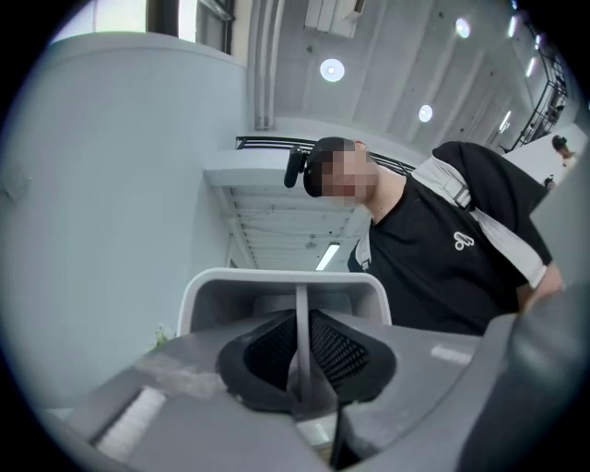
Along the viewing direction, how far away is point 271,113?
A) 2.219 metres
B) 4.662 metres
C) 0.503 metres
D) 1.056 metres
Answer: A) 2.219 metres
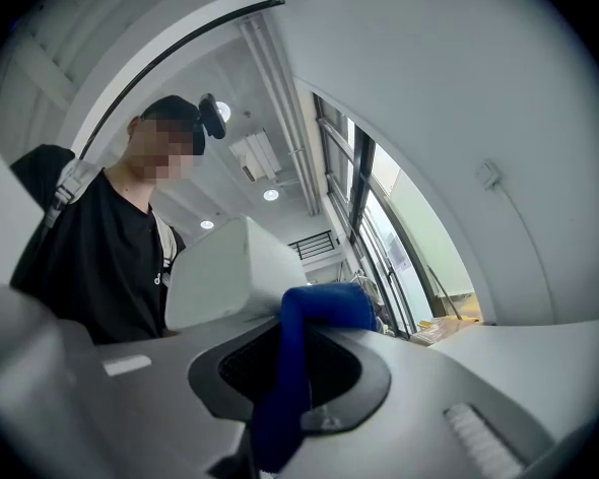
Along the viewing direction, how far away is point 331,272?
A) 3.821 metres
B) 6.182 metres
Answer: B) 6.182 metres
